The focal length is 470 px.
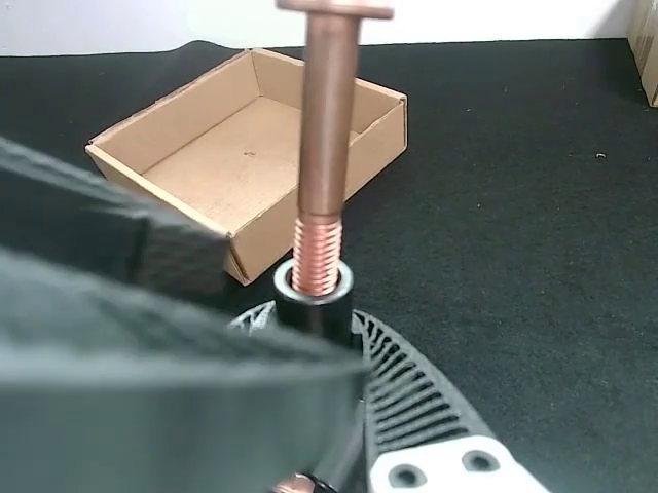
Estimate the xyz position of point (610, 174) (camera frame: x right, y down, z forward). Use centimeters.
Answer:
(18.2, -4.2, 29.8)

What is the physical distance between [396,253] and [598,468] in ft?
0.470

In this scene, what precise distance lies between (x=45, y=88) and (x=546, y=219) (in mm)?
510

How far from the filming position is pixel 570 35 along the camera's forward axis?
42.3 centimetres

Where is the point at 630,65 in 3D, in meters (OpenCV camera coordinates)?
(0.251, -0.143, 0.382)

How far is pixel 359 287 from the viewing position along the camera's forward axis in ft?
0.879

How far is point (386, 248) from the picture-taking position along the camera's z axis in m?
0.286

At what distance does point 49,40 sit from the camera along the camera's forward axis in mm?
541

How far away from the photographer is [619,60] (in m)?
0.390

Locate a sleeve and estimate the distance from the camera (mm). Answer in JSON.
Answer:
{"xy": [314, 295], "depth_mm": 100}

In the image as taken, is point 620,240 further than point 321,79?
Yes

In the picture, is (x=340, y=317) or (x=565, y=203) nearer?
(x=340, y=317)

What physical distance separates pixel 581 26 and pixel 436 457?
45.8 cm

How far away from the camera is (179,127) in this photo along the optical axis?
380 mm

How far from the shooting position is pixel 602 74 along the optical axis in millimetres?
379

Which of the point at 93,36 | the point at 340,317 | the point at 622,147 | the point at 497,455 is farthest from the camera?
the point at 93,36

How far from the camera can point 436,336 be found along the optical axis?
23.7 cm

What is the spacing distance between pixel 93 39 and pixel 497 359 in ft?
1.773
